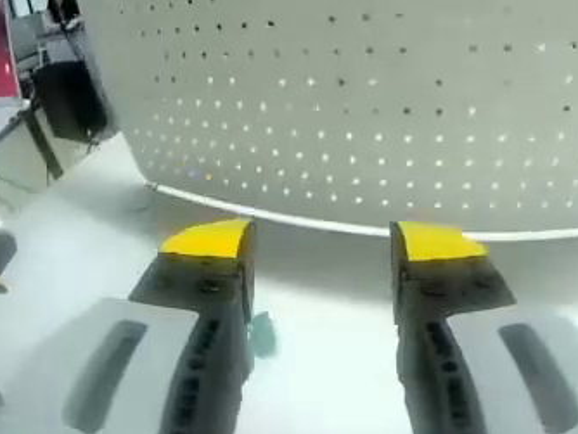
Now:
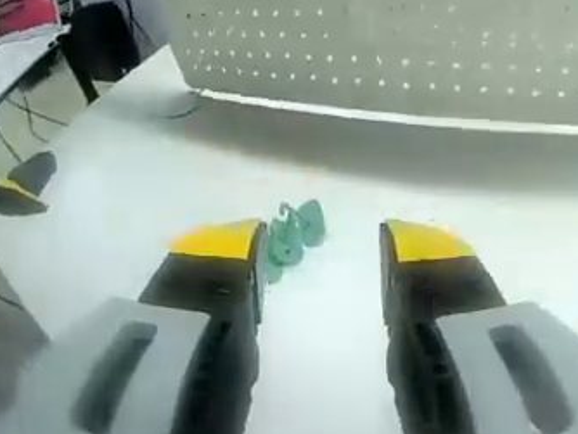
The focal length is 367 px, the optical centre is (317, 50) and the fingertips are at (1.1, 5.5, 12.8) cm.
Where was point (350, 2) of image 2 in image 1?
[311, 98]
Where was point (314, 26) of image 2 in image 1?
[276, 121]
